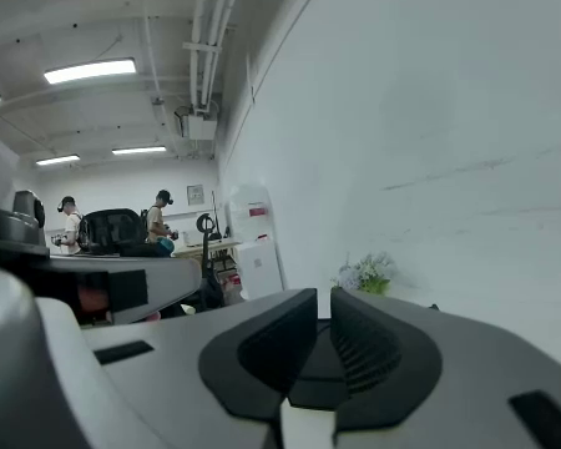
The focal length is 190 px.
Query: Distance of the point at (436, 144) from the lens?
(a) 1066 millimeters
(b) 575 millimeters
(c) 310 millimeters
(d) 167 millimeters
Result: (c) 310 millimeters
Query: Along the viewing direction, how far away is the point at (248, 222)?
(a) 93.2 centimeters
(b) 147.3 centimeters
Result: (b) 147.3 centimeters
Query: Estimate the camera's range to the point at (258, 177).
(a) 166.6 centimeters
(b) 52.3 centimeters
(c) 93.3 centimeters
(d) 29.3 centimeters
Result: (a) 166.6 centimeters
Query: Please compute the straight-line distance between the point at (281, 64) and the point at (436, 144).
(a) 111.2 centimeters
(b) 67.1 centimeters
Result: (a) 111.2 centimeters
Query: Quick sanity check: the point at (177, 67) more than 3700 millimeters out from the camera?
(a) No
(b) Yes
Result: (a) No
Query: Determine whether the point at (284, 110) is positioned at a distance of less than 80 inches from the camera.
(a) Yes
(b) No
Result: (a) Yes
